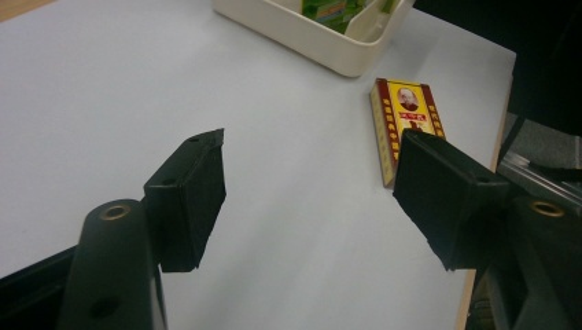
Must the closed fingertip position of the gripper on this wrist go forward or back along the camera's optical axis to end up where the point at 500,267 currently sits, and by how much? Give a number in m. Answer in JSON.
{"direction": "back", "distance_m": 0.036}

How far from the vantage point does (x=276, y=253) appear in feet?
0.714

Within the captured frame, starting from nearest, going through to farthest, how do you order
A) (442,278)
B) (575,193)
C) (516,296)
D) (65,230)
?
(516,296)
(65,230)
(442,278)
(575,193)

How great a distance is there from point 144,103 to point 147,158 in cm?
6.4

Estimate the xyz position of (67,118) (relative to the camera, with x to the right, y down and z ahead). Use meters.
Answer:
(-0.193, -0.040, 0.255)

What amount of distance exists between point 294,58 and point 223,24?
0.332 feet

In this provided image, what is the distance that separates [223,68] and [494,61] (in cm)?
36.8

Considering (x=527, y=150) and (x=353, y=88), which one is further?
(x=527, y=150)

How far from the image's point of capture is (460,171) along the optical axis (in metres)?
0.077

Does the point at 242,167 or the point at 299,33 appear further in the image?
the point at 299,33

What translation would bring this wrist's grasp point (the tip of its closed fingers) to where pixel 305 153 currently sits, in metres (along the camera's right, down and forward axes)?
(0.008, -0.006, 0.165)

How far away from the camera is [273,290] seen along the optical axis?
20.3 cm

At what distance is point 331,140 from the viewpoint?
0.286 meters

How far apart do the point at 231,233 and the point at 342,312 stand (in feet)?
0.314

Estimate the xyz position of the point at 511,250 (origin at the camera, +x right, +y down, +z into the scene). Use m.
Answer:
(0.052, 0.020, 0.070)

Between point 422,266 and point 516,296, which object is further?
point 422,266

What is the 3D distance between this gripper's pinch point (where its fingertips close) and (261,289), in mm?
133

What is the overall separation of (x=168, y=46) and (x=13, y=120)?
0.156 meters

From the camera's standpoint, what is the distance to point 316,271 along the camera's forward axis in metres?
0.215

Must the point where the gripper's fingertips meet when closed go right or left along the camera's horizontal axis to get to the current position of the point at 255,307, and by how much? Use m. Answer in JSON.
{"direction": "left", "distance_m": 0.028}

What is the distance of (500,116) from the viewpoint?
0.346 metres

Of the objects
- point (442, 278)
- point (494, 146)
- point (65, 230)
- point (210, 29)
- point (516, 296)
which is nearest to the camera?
point (516, 296)

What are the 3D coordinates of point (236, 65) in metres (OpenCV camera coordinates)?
(-0.059, -0.109, 0.325)

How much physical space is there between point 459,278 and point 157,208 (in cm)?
23.7

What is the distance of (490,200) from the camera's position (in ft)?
0.241

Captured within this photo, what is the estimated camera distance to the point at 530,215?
67mm

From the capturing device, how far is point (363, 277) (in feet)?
0.713
